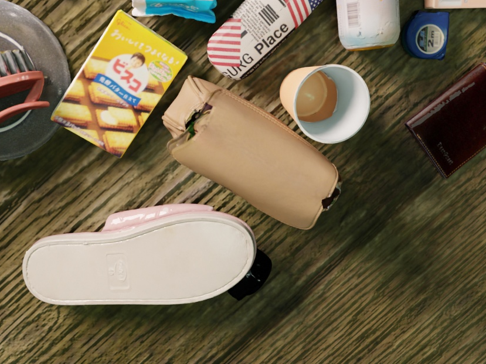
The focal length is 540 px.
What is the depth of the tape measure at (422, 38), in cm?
63.8
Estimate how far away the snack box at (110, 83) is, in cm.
59.0
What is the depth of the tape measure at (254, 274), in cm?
65.2
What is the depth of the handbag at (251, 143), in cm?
57.6
